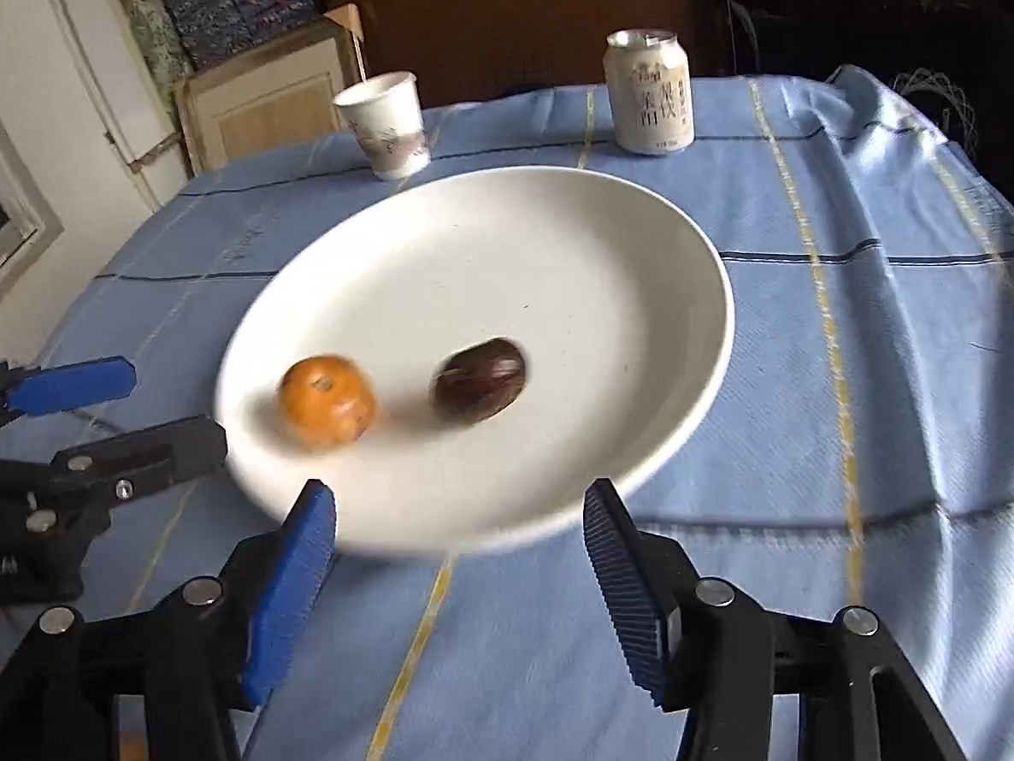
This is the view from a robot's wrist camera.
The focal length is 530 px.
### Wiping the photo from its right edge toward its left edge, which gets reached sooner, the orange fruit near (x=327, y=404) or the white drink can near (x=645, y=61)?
the white drink can

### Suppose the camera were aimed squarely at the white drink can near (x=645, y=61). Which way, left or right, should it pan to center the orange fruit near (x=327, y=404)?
left

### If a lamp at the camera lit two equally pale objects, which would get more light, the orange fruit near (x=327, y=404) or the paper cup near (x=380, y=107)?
the orange fruit

